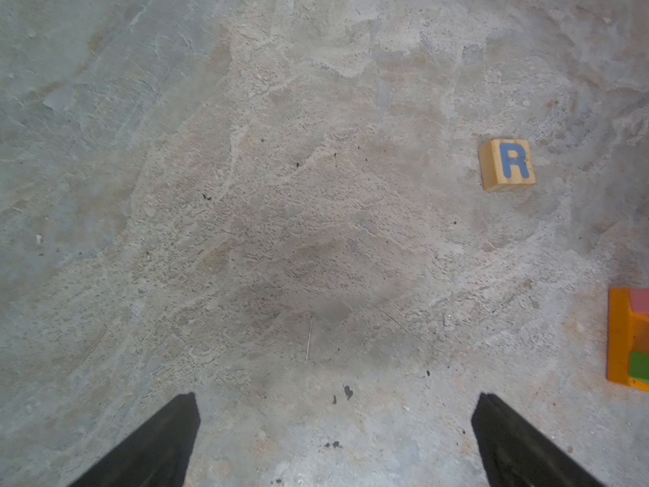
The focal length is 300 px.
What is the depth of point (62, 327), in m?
0.157
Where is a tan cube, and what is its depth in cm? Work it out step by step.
Position in the image: (504, 155)
Edge pixels: (504, 139), (510, 191)
Apparent span = sqrt((510 - 504)^2 + (191 - 139)^2) = 52 px
Real span ≈ 3.3 cm
Depth = focal length * real span / apparent span = 300 * 3.3 / 52 = 19.0 cm
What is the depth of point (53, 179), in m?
0.170
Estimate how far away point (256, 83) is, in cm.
20.0
